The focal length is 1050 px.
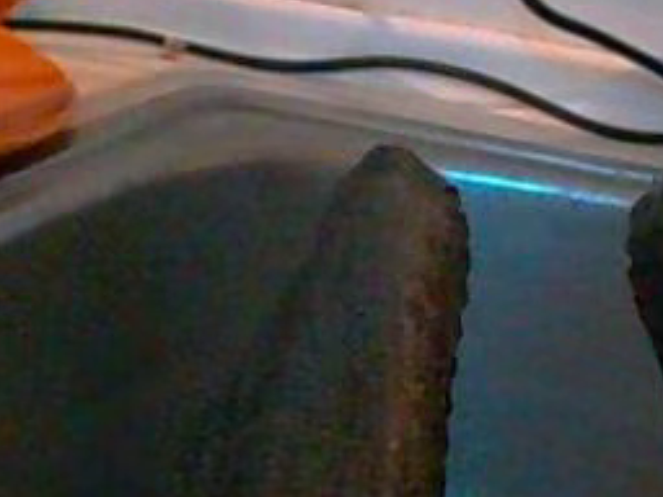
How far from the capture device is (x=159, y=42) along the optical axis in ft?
1.673

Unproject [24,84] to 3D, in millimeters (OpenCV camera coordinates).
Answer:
(-102, -56, 364)

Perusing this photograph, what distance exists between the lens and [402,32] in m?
0.493

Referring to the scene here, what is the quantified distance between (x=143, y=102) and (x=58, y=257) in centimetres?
12.0

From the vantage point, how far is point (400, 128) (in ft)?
1.419

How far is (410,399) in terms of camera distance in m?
0.067

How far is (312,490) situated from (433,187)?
0.131ft

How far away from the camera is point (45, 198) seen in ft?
1.093

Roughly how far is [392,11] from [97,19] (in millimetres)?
148

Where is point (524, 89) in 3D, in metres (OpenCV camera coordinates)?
(0.090, -0.074, 0.474)

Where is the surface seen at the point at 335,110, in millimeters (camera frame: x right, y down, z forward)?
(2, -59, 447)

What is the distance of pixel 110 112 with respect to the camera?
41.5 centimetres

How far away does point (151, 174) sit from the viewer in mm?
371

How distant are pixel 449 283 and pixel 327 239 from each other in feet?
0.038

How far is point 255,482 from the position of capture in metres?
0.064

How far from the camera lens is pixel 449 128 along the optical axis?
1.439 ft
